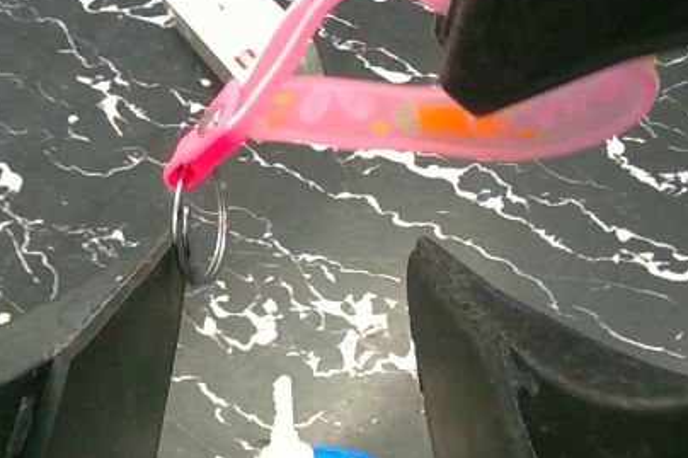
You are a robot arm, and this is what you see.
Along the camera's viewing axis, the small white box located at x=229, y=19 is 0.423 m out.
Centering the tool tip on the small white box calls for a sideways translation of 0.046 m to the left.
